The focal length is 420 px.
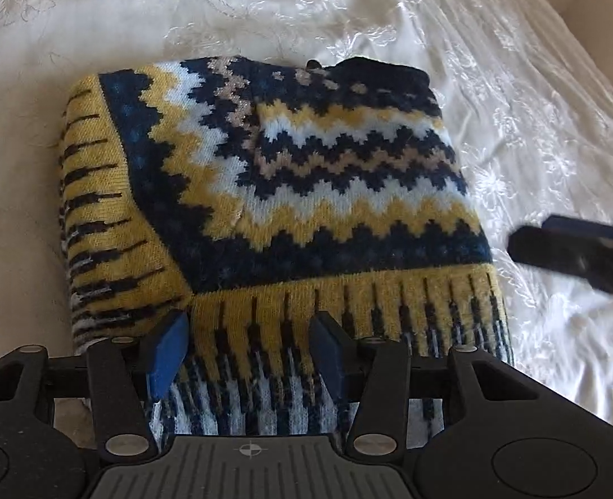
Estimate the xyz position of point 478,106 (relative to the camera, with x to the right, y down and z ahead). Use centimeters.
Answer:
(18.0, -14.1, 38.4)

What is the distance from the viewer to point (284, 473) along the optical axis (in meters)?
0.06

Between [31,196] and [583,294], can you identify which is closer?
[31,196]

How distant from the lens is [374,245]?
18.1 cm

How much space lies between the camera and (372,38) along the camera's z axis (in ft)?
1.12

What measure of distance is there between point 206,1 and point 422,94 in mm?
171

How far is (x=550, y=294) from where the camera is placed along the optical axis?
321mm

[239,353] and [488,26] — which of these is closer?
[239,353]

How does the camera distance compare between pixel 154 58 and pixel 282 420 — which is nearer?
pixel 282 420

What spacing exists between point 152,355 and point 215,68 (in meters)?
0.15

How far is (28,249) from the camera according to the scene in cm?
14.7

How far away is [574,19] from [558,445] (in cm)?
246.7

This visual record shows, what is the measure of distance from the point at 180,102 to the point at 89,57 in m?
0.08

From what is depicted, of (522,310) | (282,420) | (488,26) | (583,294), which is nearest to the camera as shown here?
(282,420)

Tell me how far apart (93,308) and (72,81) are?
0.425ft

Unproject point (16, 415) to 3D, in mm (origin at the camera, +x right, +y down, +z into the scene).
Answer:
(-50, 31, 57)

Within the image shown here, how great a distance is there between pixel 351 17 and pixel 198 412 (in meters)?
0.36

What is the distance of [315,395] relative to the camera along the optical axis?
15.4 centimetres

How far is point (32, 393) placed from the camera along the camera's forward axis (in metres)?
0.07

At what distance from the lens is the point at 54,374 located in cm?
8.2

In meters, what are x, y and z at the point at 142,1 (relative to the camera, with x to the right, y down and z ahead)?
(-0.107, -0.169, 0.232)

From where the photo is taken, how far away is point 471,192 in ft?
1.03

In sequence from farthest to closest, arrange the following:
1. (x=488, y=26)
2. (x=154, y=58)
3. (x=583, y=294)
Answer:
1. (x=488, y=26)
2. (x=583, y=294)
3. (x=154, y=58)
